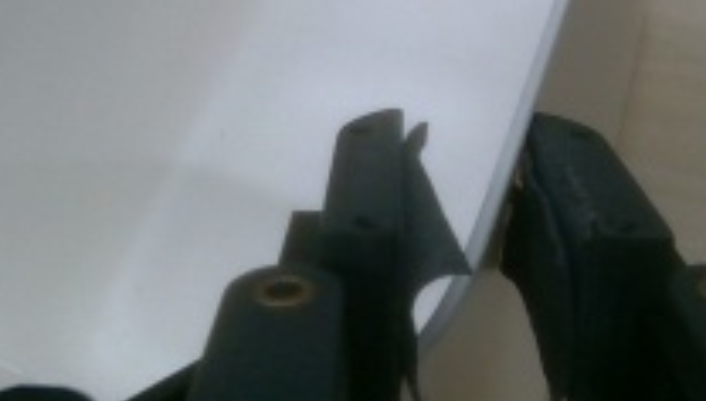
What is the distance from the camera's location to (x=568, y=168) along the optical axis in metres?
0.086

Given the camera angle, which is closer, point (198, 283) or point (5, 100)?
point (5, 100)

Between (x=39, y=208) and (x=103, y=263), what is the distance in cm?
3.1

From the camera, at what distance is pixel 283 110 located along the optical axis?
291 millimetres

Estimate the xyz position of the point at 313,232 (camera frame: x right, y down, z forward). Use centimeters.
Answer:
(-0.4, 0.3, 8.2)

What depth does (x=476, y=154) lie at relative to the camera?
0.857 ft

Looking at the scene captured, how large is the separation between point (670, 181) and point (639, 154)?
1.4 centimetres

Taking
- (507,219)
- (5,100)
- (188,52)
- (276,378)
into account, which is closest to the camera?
(276,378)

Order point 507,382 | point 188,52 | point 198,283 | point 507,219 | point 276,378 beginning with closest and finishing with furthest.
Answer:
point 276,378, point 507,219, point 507,382, point 198,283, point 188,52

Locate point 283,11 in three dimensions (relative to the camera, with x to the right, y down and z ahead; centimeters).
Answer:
(-3.0, -8.1, 31.3)

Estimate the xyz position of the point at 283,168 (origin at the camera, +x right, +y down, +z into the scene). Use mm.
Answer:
(-26, -13, 279)

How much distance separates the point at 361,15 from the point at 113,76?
0.102m

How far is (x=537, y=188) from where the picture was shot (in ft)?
0.289

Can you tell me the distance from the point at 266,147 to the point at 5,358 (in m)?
0.111

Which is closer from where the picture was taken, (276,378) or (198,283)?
(276,378)

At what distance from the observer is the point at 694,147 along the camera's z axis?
0.806 feet

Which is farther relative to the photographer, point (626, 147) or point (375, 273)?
point (626, 147)

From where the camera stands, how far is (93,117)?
0.866ft

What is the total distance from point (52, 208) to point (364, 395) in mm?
207

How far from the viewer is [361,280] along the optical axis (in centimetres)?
7.8

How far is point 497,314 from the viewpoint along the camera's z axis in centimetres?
10.8

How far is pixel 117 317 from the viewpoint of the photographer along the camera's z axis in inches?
10.52

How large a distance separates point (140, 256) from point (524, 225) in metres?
0.209
